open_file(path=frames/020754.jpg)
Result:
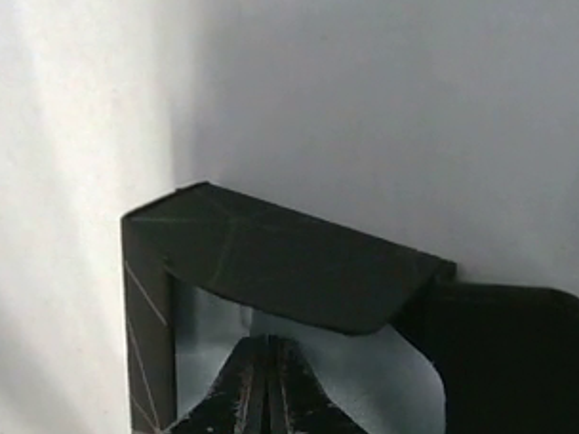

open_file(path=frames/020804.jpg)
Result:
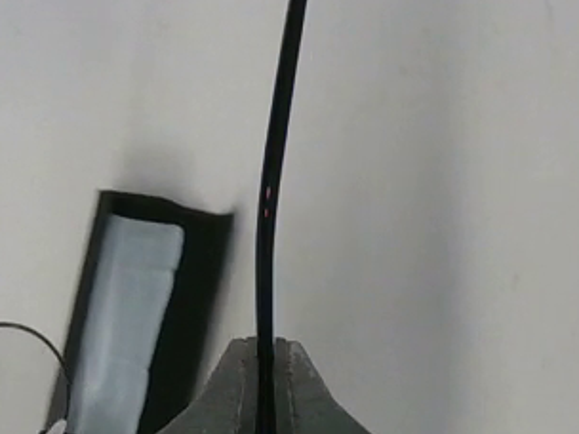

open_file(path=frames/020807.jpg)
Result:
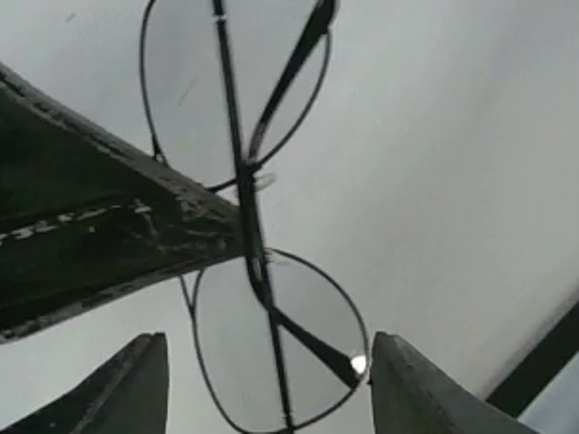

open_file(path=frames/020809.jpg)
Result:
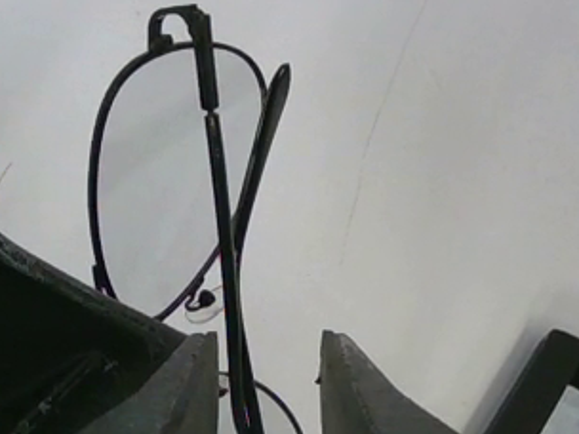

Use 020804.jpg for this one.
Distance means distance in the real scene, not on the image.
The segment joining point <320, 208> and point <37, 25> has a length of 26.4 centimetres.
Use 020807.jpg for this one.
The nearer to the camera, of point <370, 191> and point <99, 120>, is point <370, 191>.
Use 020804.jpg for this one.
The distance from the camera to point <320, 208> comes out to 42.5 centimetres.
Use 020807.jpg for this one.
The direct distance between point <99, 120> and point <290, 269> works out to 19.7 centimetres.
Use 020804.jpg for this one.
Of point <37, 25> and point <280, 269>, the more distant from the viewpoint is point <37, 25>.
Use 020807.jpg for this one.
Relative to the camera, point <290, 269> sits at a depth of 46.8 centimetres.
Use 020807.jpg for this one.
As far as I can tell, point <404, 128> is 48.9 centimetres from the camera.
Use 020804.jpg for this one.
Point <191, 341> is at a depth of 42.2 centimetres.
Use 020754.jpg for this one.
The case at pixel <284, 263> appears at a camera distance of 12.0 centimetres.
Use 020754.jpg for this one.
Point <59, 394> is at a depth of 20.7 centimetres.
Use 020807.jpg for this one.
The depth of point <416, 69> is 50.6 centimetres.
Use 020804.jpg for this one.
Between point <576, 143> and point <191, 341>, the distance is 23.2 centimetres.
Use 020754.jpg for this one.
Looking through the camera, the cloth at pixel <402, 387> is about 13.4 centimetres away.
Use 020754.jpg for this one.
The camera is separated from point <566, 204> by 11.0 centimetres.
